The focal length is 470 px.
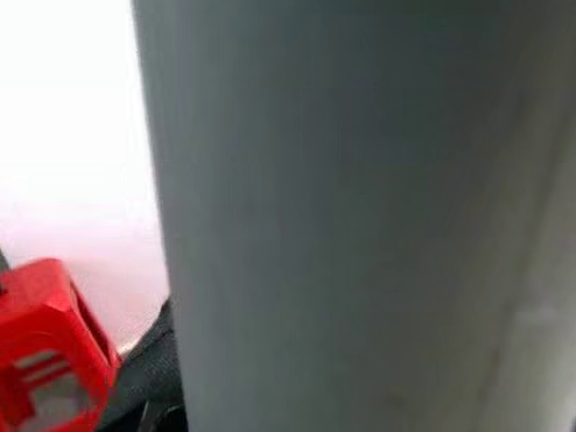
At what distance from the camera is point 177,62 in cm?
4.5

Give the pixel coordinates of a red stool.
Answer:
(20, 370)

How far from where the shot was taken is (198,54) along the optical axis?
4.4 cm

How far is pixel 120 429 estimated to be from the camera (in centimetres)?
6.4

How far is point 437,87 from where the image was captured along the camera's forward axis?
0.134 ft

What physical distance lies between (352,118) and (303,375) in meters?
0.029

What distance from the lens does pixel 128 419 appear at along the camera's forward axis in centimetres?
6.5

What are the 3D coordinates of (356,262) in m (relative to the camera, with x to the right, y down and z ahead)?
(0.007, 0.005, 0.046)

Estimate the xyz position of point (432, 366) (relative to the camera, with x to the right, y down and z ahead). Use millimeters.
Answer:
(15, 16, 50)

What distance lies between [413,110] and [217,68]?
0.72 inches

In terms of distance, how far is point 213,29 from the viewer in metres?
0.042

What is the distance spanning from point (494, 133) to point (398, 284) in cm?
1.7

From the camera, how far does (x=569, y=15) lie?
40 mm

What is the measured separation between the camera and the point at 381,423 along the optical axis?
2.11 inches
